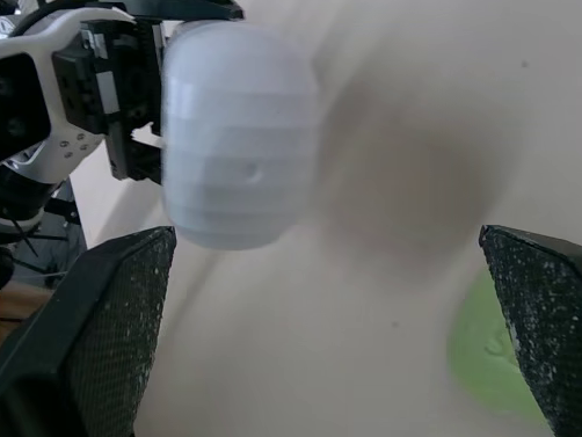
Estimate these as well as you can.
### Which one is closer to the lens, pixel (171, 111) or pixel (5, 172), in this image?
pixel (171, 111)

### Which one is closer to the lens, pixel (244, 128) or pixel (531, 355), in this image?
pixel (531, 355)

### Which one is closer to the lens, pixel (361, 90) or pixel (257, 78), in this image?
pixel (257, 78)

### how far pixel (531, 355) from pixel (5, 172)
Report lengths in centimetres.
33.5 cm

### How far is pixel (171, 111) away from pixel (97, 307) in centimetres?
8.1 cm

